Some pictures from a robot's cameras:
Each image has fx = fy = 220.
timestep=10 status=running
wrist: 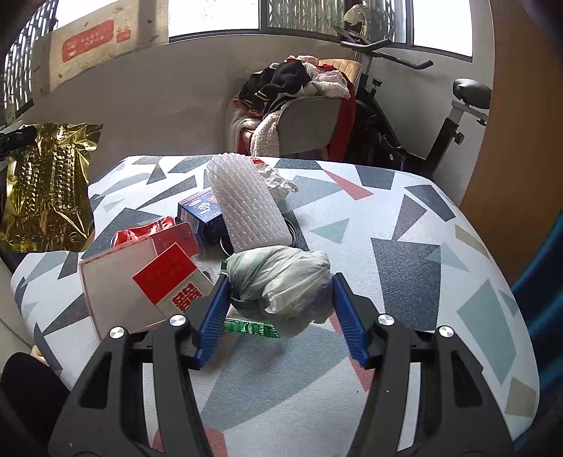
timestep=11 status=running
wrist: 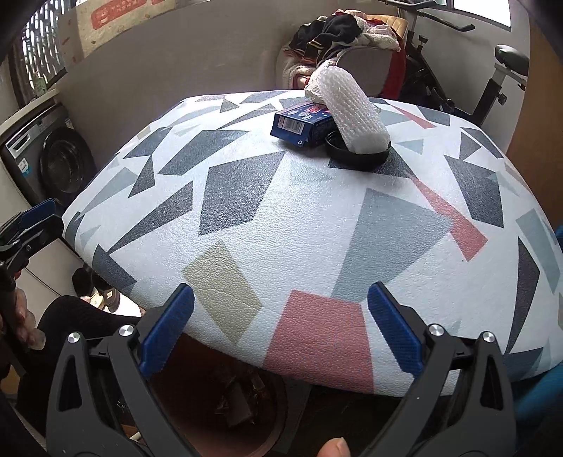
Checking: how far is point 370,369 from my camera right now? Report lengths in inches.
4.7 inches
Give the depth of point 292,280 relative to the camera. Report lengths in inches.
6.7 inches
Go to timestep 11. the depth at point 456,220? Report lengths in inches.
7.2 inches
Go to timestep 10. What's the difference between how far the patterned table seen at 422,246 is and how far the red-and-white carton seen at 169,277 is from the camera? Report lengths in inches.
3.9 inches
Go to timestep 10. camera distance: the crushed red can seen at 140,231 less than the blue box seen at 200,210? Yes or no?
Yes
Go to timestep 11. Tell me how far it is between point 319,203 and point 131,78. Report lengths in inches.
52.1 inches
